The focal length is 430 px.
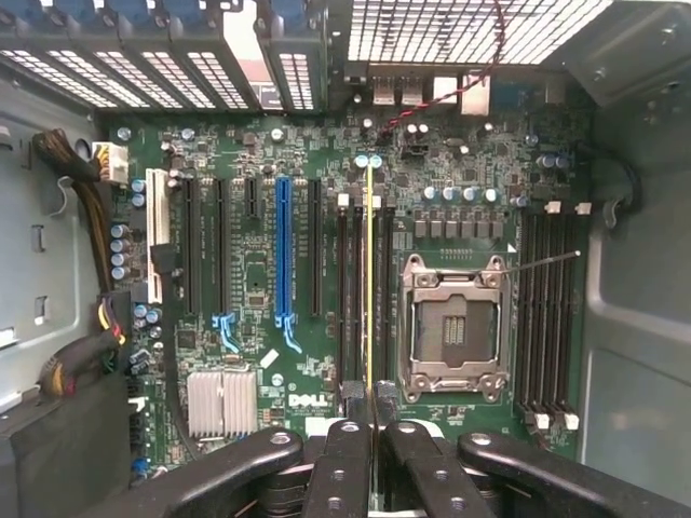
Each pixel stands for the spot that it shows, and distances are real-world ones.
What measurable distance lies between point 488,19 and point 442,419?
24.6 cm

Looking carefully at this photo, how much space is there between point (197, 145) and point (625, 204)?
276 mm

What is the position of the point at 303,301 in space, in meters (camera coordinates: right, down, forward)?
(-0.028, 0.025, 0.291)

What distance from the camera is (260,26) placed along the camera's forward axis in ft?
0.564

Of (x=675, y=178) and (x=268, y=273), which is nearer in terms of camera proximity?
(x=675, y=178)

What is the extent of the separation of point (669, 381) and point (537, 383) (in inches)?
3.31

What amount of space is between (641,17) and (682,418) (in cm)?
19.3

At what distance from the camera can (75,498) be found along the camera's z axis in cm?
21.3

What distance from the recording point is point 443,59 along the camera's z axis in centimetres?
24.2

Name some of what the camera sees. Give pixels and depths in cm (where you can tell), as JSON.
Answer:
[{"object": "heatsink", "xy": [221, 401], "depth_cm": 28.7}, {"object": "ram", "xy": [369, 270]}, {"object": "CPU socket", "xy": [454, 324], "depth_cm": 29.1}]

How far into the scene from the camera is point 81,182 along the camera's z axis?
0.251m

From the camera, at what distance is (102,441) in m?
0.239

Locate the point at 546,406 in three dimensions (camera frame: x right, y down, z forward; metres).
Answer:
(0.140, 0.098, 0.291)

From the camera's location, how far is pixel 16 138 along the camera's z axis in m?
0.209

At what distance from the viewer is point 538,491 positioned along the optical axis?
0.287ft

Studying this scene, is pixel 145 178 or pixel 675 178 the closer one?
pixel 675 178

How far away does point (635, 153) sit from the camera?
250 mm

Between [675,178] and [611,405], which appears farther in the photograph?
[611,405]
